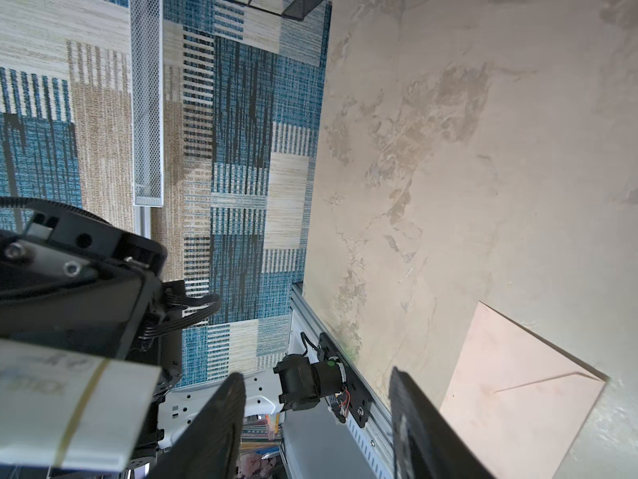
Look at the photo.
Between the small white cylindrical tube at x=43, y=402 and the point at x=83, y=119, what's closest to the camera? -> the small white cylindrical tube at x=43, y=402
Between the point at x=200, y=359 and the point at x=455, y=422, what's closest to the camera? -> the point at x=455, y=422
Between the point at x=619, y=156 and the point at x=387, y=257, what's closest to the camera? -> the point at x=619, y=156
Between the point at x=578, y=189 and the point at x=55, y=235, what's closest to the camera? -> the point at x=55, y=235
Tell me the distance between the point at x=619, y=156 and the small white cylindrical tube at x=43, y=402. (Unit: millimeters) A rough figure will do. -> about 346 millimeters
